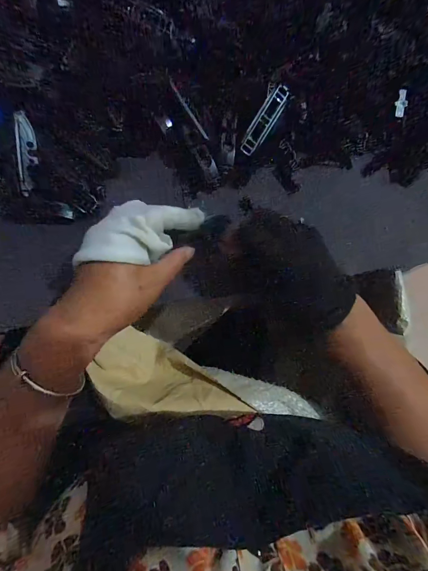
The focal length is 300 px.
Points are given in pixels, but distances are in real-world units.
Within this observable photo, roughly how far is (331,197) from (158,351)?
28.4cm

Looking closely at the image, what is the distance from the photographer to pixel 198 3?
1.061 feet

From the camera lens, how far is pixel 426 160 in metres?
0.326

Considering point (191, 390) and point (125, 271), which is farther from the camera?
point (191, 390)

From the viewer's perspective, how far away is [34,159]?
31.2 centimetres

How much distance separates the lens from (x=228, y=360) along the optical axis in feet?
1.184

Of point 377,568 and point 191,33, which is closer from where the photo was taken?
point 377,568

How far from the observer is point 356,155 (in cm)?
32.6

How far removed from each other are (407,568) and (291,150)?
343 millimetres

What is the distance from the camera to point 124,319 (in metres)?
0.235

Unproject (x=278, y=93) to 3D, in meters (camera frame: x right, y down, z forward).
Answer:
(0.065, -0.195, 0.301)

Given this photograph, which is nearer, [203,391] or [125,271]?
[125,271]

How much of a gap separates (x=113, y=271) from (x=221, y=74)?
25.0cm

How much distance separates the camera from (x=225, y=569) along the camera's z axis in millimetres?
181

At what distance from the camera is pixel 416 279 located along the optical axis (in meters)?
0.382

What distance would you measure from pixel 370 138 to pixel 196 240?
0.730ft

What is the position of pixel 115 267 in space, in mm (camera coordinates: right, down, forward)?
(-75, -14, 227)

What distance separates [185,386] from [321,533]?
0.186 m

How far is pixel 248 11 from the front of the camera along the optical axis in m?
0.325

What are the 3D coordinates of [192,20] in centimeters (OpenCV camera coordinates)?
(-2.4, -28.8, 32.3)
